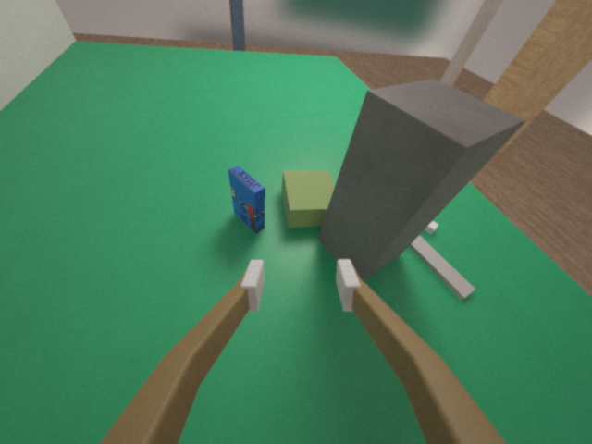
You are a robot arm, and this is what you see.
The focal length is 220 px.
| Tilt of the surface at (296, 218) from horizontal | 90° |
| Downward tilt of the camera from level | 51° |
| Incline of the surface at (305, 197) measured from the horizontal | 0° |
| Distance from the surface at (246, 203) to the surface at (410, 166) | 22cm |
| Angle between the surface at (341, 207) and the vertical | 0° |
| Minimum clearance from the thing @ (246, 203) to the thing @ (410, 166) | 9cm |
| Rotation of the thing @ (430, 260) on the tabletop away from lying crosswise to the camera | 60° |
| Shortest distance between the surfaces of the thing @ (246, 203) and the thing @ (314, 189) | 4cm |
